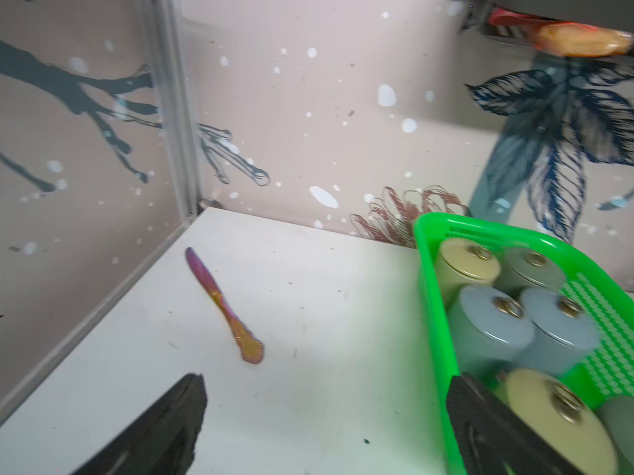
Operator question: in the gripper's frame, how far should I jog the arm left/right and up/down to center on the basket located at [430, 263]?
right: 0.130 m, down: 0.098 m
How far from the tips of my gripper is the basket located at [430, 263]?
approximately 0.277 m
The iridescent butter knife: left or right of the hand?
left
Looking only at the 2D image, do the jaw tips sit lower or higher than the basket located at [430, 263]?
lower
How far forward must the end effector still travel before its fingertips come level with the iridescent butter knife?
approximately 0.221 m
